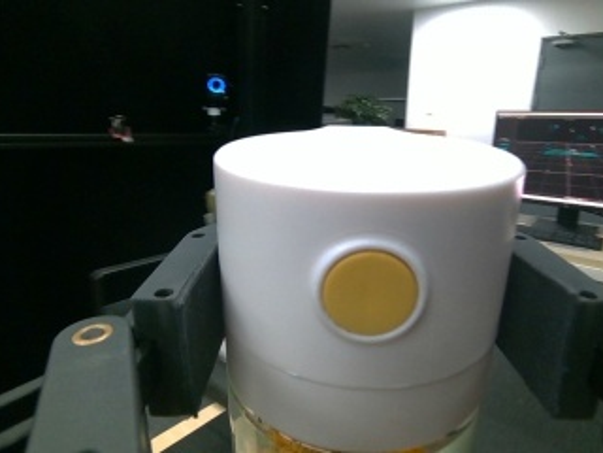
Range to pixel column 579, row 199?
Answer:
Relative to the camera, pixel column 579, row 199 sits at a depth of 58.3 inches.
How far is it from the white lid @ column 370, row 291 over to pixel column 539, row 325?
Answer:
A straight line from the white lid @ column 370, row 291 to pixel column 539, row 325 would be 1.5 inches long.
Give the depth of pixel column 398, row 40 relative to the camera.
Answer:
Pixel column 398, row 40 has a depth from the camera of 161.8 inches.
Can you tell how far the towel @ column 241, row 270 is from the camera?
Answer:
I can't tell, because I don't see any towel.
